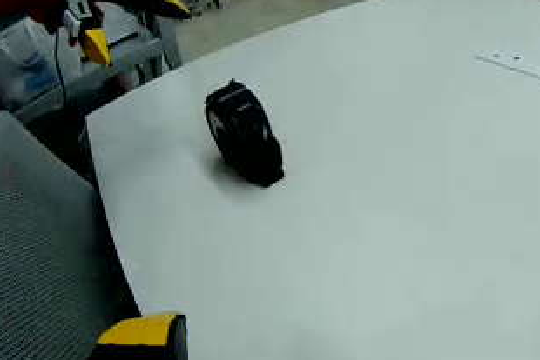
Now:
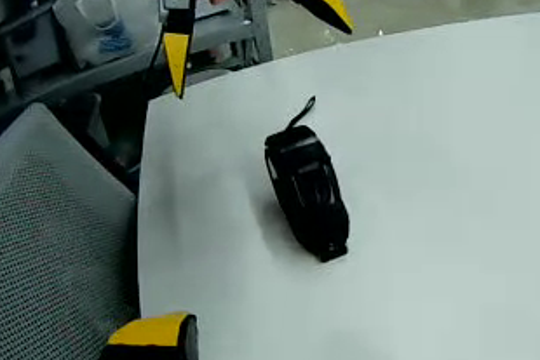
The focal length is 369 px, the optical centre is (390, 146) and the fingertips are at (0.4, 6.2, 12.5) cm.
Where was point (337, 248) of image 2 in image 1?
[274, 174]
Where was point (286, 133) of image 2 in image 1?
[222, 90]
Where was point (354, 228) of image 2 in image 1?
[285, 161]
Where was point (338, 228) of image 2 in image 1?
[274, 159]
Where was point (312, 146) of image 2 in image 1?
[245, 93]
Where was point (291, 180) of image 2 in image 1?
[231, 119]
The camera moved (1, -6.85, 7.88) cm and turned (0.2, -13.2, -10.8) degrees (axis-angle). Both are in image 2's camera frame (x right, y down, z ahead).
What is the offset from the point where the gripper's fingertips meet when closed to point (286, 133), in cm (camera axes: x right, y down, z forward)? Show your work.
In image 1: (222, 90)
Lens distortion: too large to triangulate
Estimated depth ≈ 29.7 cm
Right of the camera ≈ -8.6 cm
Down from the camera ≈ -1.1 cm
From the fingertips = (right, down, depth) - fingertips = (-8.6, -1.1, 29.7) - (0.4, 6.2, 12.5) = (-9.0, -7.3, 17.2) cm
Would the fingertips close on that exact spot? no
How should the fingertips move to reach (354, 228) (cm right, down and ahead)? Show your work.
In image 1: (285, 161)
Lens distortion: small
Without the rotation = (285, 161) rotated by (-0.2, 13.2, 10.8) degrees = (371, 150)
Shift in y = 150 - 228 = -78 px
Pixels from centre = 150 - 146 = 4 px
Depth = (focal length × move down - pixels from centre × move ahead) / shift = (369 × (-6.85) - 4 × 7.88) / (-78) = (-2527.65 - 31.52) / (-78) = -2559.17 / (-78) = 32.8 cm
Right of the camera ≈ -3.3 cm
Down from the camera ≈ 7.5 cm
From the fingertips = (right, down, depth) - fingertips = (-3.3, 7.5, 32.8) - (0.4, 6.2, 12.5) = (-3.7, 1.3, 20.3) cm
Would the fingertips close on that exact spot? no
